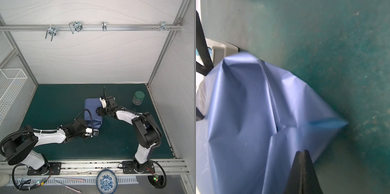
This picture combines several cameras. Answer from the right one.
Measured only along the gripper's pointing direction, how far away from the fingertips is the paper at (252, 103) (millimetres)? -> 31
Say the move that gets the fingers lined up with the paper at (252, 103). Measure in millimetres. Use signs: + is right and up. -> [-44, 31]
